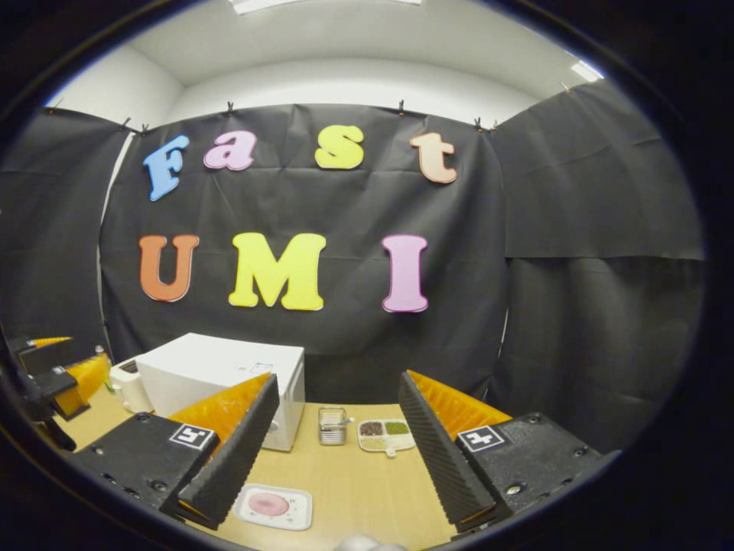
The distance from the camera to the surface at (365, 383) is 87.1 cm.
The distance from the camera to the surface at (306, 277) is 86.0 cm.
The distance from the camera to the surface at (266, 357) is 61.0 cm.
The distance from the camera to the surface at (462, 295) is 89.1 cm.
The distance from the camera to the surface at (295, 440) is 49.9 cm.
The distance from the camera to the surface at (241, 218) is 82.0 cm.
